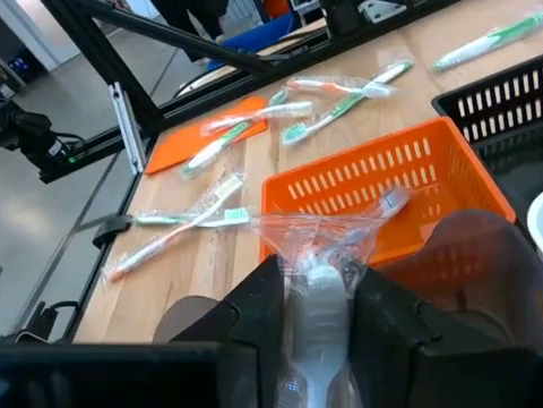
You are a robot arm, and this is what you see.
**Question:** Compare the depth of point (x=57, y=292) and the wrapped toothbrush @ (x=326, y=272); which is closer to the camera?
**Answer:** The wrapped toothbrush @ (x=326, y=272).

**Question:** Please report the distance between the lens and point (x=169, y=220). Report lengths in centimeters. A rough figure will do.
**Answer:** 43 centimeters.

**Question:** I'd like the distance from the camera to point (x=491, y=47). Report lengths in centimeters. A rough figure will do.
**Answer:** 39 centimeters.

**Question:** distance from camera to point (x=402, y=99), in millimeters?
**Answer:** 404 millimeters.

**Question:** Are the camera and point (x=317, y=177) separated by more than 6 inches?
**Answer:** Yes.

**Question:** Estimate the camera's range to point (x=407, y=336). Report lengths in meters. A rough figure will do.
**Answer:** 0.06 meters.

